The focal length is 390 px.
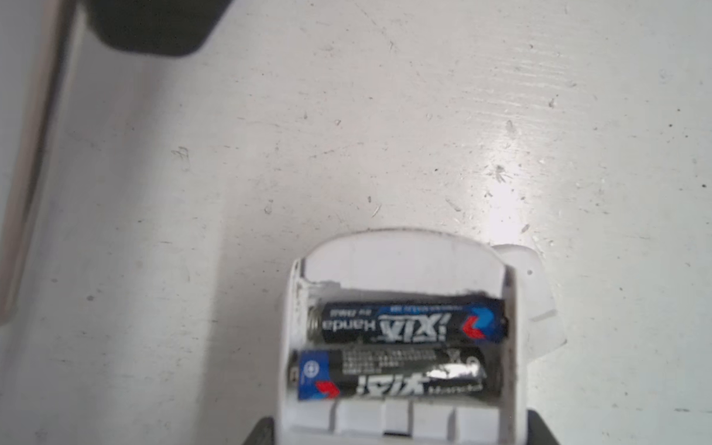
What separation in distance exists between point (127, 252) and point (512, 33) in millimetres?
179

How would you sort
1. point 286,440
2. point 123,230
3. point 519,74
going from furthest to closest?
point 519,74, point 123,230, point 286,440

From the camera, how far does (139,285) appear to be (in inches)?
5.71

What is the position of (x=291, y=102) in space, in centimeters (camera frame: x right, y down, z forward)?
(-2.5, -4.5, 15.9)

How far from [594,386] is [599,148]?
93mm

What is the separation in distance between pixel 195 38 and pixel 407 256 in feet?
0.198

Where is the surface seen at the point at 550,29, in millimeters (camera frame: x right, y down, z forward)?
(90, -83, 173)

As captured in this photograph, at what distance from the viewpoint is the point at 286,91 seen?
0.160 meters

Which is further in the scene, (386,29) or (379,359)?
(386,29)

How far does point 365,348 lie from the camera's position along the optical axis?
0.090 meters

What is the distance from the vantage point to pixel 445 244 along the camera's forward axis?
94 mm

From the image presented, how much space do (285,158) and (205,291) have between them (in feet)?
0.180

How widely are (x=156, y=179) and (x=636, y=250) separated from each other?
19.5cm

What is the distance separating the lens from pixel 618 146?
0.167m

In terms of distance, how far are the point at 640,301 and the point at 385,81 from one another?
5.34 inches

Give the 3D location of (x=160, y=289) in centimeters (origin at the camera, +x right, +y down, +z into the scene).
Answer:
(-6.9, 2.3, 14.5)

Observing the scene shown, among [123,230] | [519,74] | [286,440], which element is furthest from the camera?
[519,74]

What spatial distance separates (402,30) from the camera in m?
0.168

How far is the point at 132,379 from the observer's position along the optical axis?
0.141 m

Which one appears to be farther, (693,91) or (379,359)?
(693,91)

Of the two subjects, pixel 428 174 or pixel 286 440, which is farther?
pixel 428 174

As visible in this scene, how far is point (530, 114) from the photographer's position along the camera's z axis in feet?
0.546

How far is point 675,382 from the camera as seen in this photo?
0.505 feet
